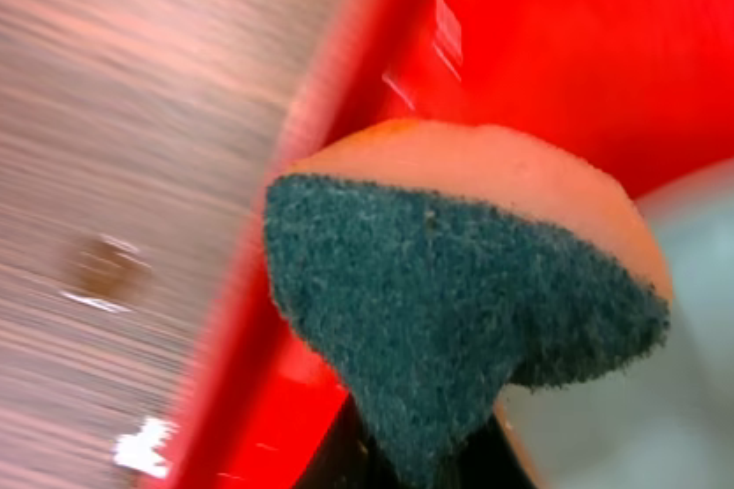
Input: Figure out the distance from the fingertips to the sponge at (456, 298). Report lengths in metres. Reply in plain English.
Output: 0.035 m away.
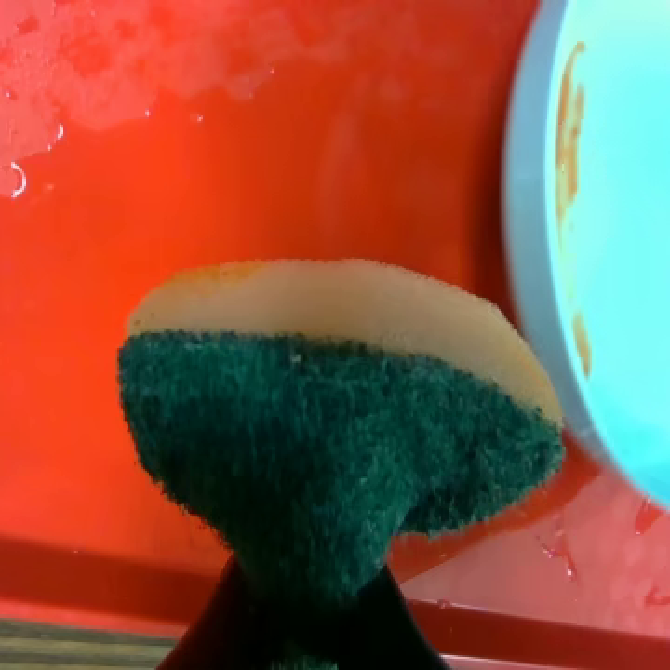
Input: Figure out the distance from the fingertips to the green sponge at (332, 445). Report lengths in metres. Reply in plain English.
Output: 0.034 m away.
